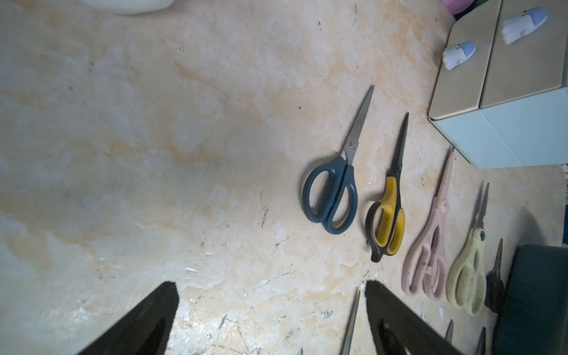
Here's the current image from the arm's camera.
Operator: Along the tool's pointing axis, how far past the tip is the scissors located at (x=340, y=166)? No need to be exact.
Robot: 12 centimetres.
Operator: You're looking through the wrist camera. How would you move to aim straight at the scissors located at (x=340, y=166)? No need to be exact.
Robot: 6 centimetres to the right / 1 centimetre up.
